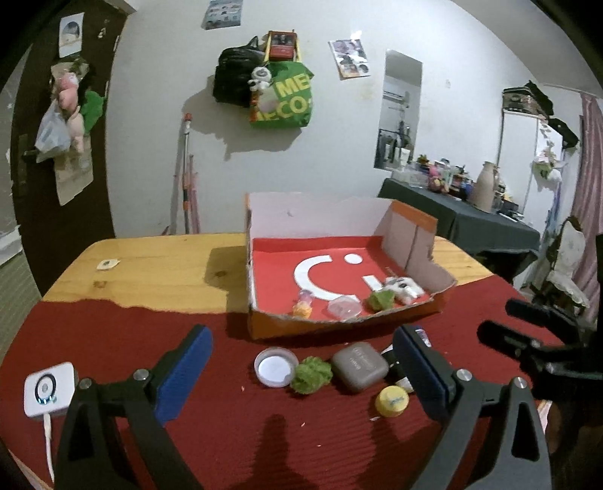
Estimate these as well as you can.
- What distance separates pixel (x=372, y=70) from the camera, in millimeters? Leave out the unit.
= 946
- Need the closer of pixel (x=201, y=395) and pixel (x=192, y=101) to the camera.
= pixel (x=201, y=395)
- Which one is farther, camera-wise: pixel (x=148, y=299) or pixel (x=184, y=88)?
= pixel (x=184, y=88)
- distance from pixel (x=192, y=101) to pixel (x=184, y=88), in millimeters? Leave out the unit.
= 102
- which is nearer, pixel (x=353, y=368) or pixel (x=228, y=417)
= pixel (x=228, y=417)
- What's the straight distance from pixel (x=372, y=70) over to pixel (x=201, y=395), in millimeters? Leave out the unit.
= 1523
